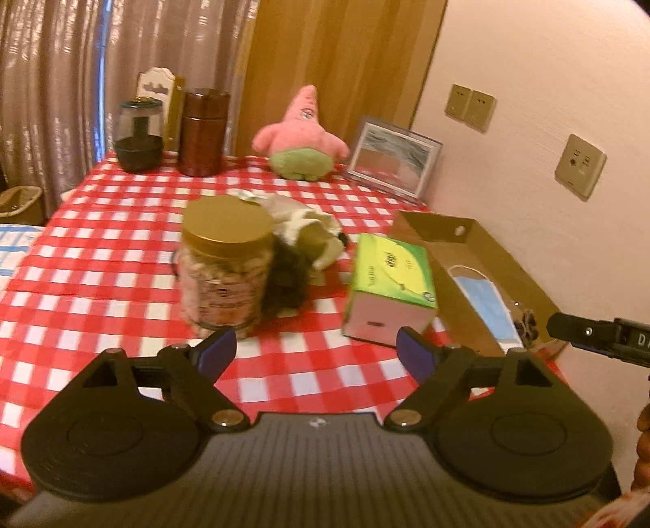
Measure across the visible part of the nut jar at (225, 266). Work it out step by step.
True size ≈ 9.0 cm
Edges: (178, 265), (269, 268)
Size in the image = √((269 − 178)² + (268 − 265)²) = 91 px
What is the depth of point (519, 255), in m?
0.478
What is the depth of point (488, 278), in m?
0.524
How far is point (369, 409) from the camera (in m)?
0.279
